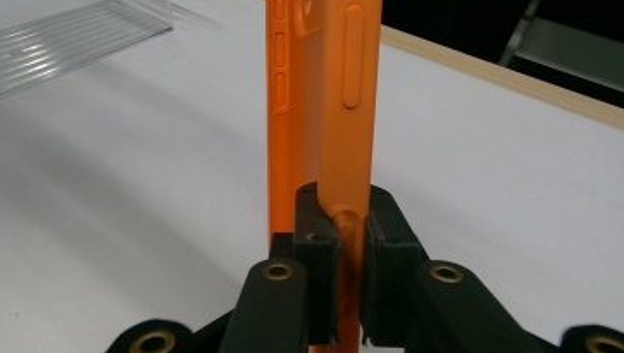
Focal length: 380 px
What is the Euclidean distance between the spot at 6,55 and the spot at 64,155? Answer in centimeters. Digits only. 13.4
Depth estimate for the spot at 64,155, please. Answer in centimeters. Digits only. 22.9
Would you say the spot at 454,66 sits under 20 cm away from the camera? no
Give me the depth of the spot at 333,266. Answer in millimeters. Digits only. 73
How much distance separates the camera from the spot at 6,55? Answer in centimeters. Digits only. 28.9
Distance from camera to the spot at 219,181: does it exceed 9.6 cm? yes
